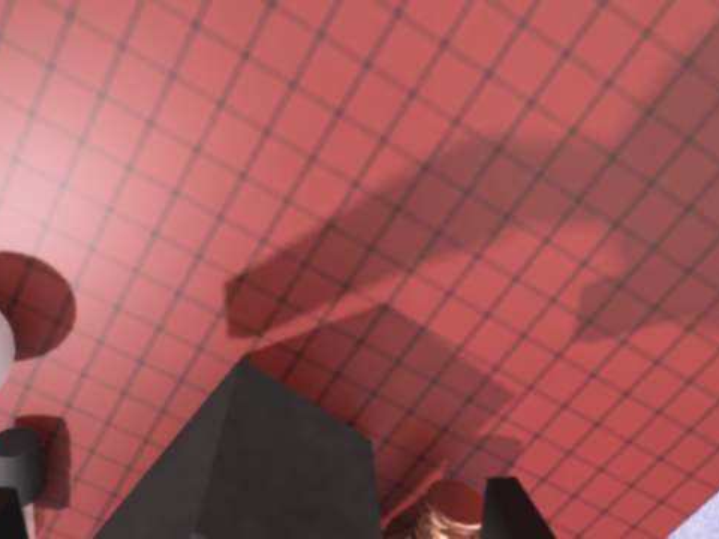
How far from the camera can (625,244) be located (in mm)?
143

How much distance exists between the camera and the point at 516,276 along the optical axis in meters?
0.14

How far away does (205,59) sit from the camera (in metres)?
0.12

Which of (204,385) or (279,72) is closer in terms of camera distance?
(279,72)

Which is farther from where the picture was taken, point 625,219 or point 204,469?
point 625,219

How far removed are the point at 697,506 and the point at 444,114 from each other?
0.14m

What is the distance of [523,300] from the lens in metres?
0.15

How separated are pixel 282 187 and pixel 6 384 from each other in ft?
0.31

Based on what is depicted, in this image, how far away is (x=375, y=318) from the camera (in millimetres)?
148

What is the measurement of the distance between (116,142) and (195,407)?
0.243 feet

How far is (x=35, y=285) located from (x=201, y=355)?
0.04 meters

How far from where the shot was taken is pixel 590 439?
0.17 m

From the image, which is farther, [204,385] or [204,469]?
[204,385]

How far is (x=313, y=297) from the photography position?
5.68 inches

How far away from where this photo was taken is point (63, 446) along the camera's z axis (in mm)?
159

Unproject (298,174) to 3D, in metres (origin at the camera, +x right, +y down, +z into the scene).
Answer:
(-0.014, -0.022, 0.132)

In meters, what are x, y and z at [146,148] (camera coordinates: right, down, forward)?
(-0.049, -0.028, 0.128)
